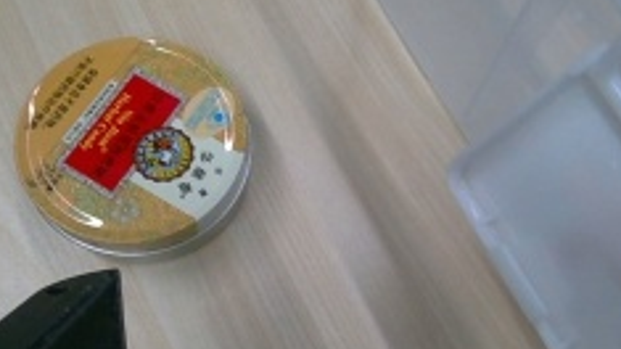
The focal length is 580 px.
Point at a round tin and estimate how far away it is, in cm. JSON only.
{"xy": [133, 154], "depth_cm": 17.3}
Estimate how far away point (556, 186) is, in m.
0.137
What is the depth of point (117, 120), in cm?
17.6
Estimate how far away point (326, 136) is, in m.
0.205
